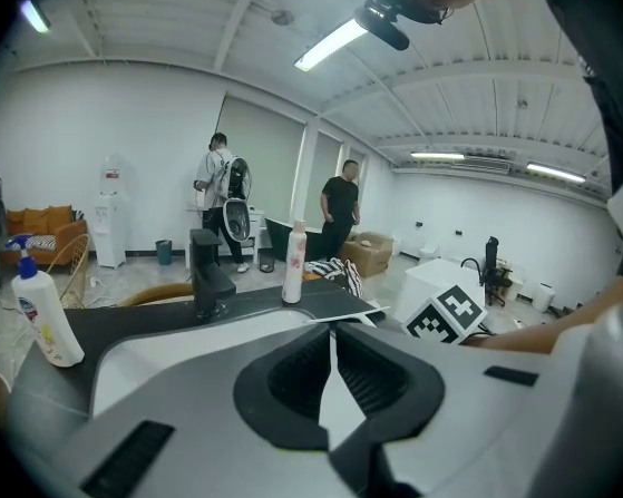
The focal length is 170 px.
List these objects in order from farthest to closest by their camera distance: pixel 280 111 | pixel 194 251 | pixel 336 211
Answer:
pixel 280 111 → pixel 336 211 → pixel 194 251

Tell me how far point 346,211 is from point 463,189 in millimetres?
3513

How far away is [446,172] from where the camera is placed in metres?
2.971

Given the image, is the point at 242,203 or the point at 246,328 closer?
the point at 246,328

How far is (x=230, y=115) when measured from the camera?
2.014 meters

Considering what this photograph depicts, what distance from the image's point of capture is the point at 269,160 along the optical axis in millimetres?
2618

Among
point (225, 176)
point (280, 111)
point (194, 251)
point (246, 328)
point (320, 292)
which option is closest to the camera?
point (194, 251)

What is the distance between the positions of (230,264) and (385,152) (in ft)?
13.828

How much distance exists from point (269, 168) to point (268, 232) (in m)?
1.108

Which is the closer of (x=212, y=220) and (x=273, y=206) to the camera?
(x=212, y=220)

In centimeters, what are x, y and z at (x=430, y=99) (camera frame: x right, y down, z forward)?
(161.7, -207.0, 146.1)

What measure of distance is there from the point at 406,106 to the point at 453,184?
2569mm

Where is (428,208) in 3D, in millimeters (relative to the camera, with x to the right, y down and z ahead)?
(3094, -1039, 3745)

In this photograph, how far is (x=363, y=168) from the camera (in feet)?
12.560

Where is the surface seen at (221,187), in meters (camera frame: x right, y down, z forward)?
(-0.922, -0.603, 1.540)

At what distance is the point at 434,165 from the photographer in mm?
3297

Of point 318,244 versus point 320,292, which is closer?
point 320,292

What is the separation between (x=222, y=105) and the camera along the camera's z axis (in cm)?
186.4

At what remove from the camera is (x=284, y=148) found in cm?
269.1

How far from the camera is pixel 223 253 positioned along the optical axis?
2.276 meters

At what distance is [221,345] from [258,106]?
3.215m

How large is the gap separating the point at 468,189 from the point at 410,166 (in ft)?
5.447

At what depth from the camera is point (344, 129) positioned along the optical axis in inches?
112.56
